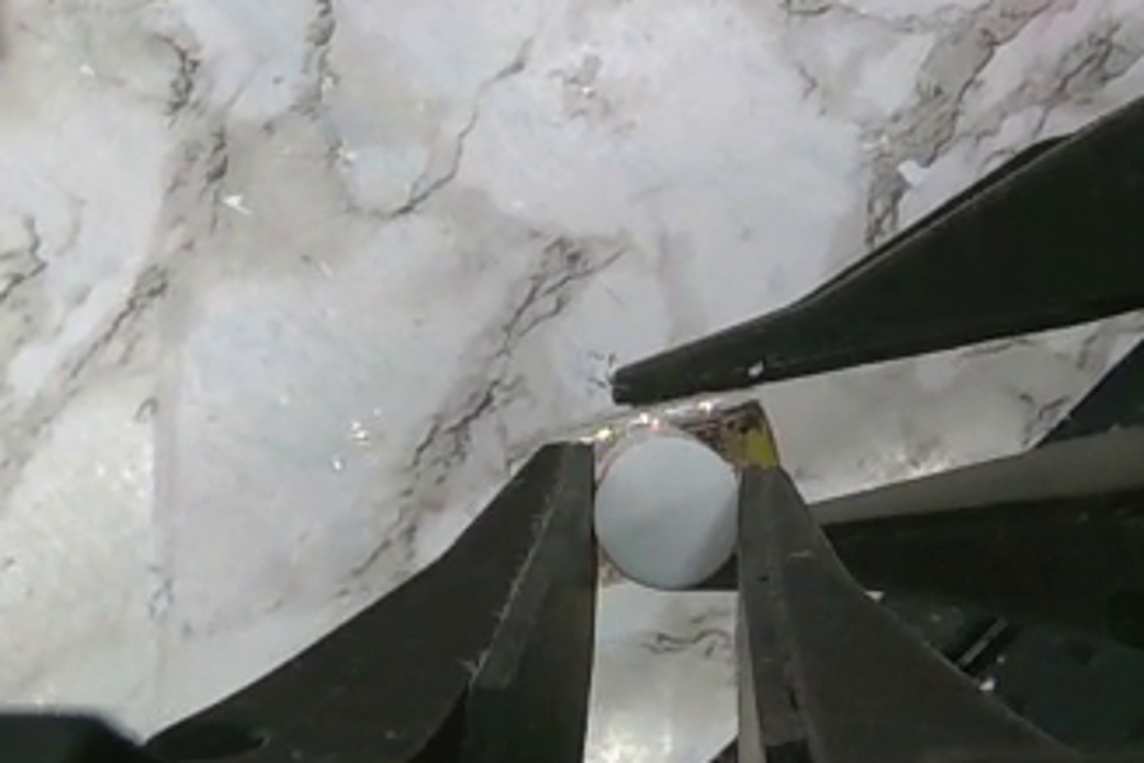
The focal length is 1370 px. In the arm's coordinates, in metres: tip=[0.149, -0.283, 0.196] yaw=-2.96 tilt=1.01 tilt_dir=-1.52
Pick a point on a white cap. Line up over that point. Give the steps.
White cap: pixel (662, 488)
Spot straight below the gripper: (545, 501)
Error right in the picture ≈ 0.000 m
Error up in the picture ≈ 0.001 m
Picture right, in the arm's axes = (cos(yaw), sin(yaw)) = (cos(-2.96), sin(-2.96)) = (-0.984, -0.181)
Picture up, in the arm's axes = (-sin(yaw), cos(yaw)) = (0.181, -0.984)
Move = error right × picture right + error up × picture up = 0.000 × (-0.984, -0.181) + 0.001 × (0.181, -0.984) = (0.000, -0.001) m
Goal = tip + move = (0.149, -0.283) + (0.000, -0.001) = (0.149, -0.284) m
Distance to move = √(0.000² + (-0.001)²) = 0.001 m
Lined up already (within 0.02 m)? 0.001 < 0.02, so yes
